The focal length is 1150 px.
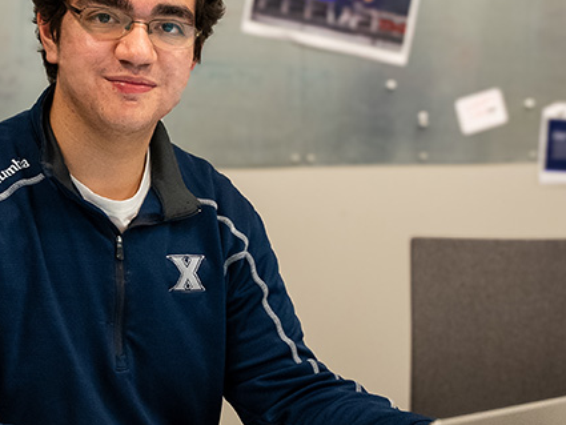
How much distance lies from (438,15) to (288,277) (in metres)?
0.79

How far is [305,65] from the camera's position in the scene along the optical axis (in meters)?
2.98

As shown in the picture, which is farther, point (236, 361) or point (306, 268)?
point (306, 268)

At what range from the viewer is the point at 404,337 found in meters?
3.10

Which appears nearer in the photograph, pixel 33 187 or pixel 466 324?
pixel 33 187

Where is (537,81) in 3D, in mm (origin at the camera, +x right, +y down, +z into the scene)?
(671, -347, 3118)

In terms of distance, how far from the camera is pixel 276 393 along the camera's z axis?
151 centimetres

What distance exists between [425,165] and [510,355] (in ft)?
3.29

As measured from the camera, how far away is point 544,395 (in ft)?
7.06

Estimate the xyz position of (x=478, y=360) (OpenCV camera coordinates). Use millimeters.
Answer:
(349, 265, 2111)

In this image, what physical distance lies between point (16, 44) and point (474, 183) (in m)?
1.25

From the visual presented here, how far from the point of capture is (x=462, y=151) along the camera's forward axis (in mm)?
3081

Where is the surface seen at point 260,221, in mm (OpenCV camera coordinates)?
(-32, 13, 1627)

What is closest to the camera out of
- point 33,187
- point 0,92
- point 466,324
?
point 33,187

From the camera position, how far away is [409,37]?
9.94 ft

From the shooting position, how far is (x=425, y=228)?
10.1 ft

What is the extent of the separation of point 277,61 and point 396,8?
34cm

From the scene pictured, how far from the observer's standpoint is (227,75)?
2.92 meters

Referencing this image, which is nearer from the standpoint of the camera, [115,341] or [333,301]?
[115,341]

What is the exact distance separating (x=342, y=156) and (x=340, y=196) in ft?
0.34

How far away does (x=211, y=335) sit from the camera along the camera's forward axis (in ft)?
5.00

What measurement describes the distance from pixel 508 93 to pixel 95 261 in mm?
1894

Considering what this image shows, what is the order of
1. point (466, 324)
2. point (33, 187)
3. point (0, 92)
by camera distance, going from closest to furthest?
point (33, 187) → point (466, 324) → point (0, 92)
